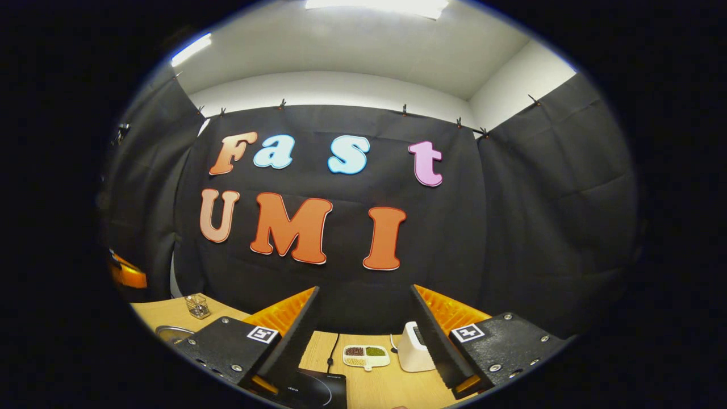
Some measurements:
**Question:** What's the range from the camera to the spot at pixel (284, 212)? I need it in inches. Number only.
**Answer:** 27.8

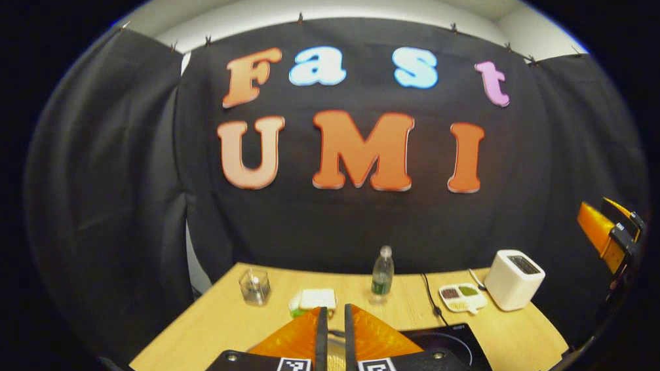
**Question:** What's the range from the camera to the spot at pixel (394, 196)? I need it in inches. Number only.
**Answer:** 27.4

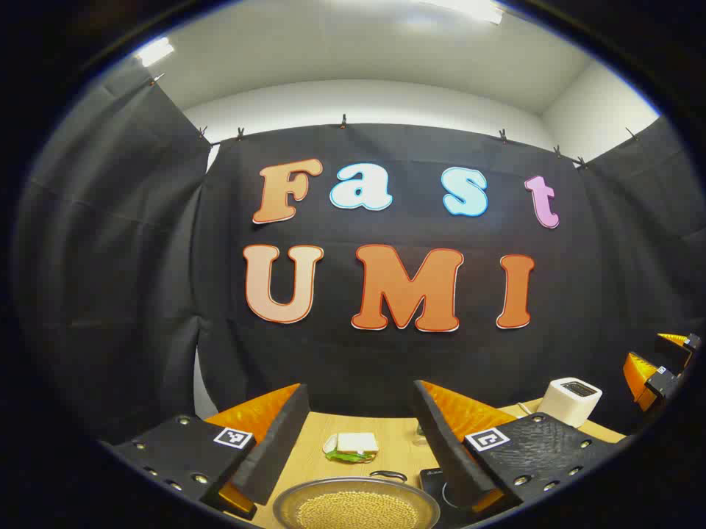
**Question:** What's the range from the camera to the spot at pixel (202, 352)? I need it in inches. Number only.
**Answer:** 26.8

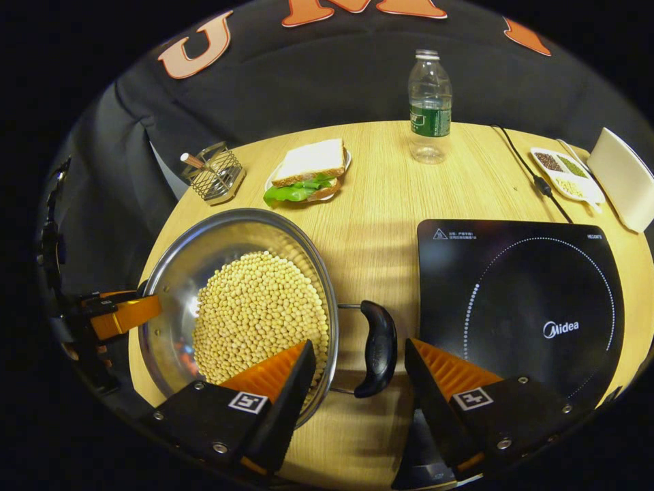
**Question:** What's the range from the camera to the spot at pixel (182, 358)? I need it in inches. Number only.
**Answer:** 7.4

